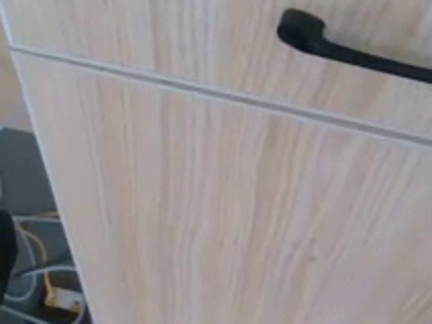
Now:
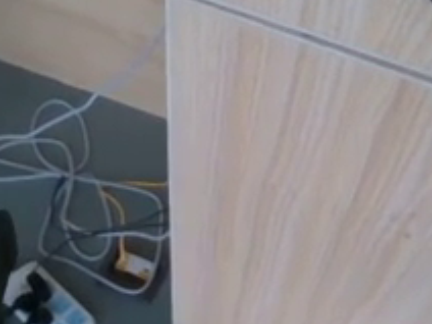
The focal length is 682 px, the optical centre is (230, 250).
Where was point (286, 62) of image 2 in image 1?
[151, 109]
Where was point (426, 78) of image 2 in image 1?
[296, 112]
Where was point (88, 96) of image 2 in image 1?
out of view
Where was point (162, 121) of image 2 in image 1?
hidden
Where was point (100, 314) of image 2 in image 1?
out of view
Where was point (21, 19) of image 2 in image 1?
out of view
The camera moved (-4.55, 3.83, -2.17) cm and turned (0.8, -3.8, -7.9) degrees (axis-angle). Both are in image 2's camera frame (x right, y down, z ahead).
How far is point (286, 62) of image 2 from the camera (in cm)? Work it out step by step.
In image 1: (151, 109)
Lens distortion: small
Without the rotation = (151, 109) rotated by (-0.8, 3.8, 7.9) degrees = (216, 113)
Parallax in x = 216 - 286 = -70 px
Pixels from centre = 216 - 230 = -14 px
Depth = (focal length × move right - pixels from centre × move ahead) / parallax = (682 × (-4.55) - (-14) × (-2.17)) / (-70) = (-3103.1 - 30.38) / (-70) = -3133.48 / (-70) = 44.8 cm
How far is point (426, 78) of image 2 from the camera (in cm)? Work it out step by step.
In image 1: (296, 112)
Lens distortion: small
Without the rotation = (296, 112) rotated by (-0.8, 3.8, 7.9) degrees = (360, 134)
Parallax in x = 360 - 426 = -66 px
Pixels from centre = 360 - 230 = 130 px
Depth = (focal length × move right - pixels from centre × move ahead) / parallax = (682 × (-4.55) - 130 × (-2.17)) / (-66) = (-3103.1 - (-282.1)) / (-66) = -2821 / (-66) = 42.7 cm
